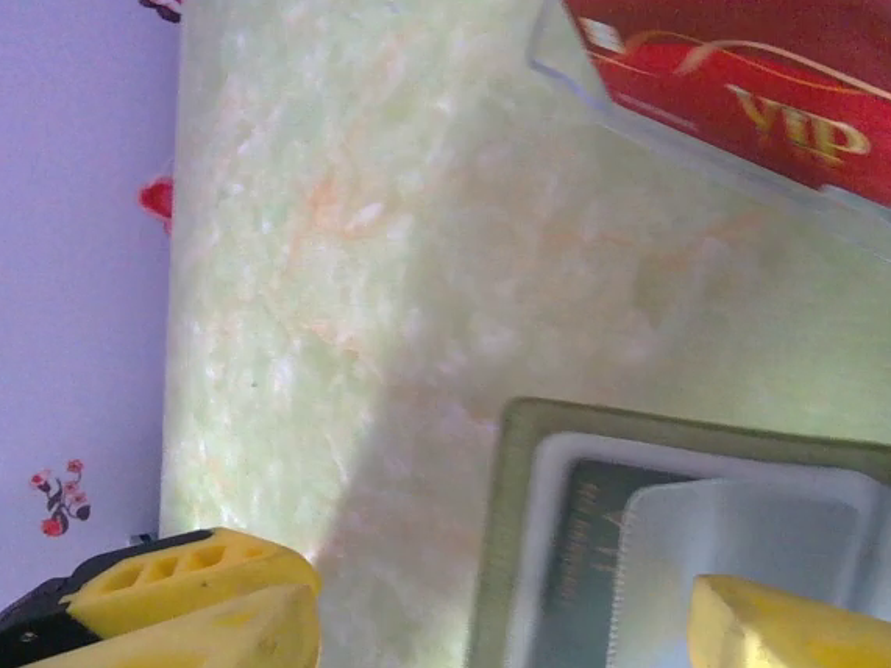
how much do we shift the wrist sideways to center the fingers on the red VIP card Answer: Roughly 5.3 centimeters right.
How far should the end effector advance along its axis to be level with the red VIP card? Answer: 4.8 centimeters ahead.
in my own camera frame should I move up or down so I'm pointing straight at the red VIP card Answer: Shift up, then it points at the red VIP card.
